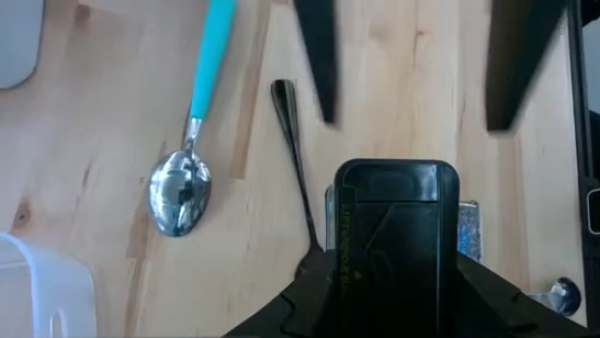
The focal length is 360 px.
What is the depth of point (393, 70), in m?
0.318
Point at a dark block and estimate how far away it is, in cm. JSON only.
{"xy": [394, 252], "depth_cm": 8.3}
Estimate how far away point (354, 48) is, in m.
0.311
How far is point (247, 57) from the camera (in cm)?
28.1
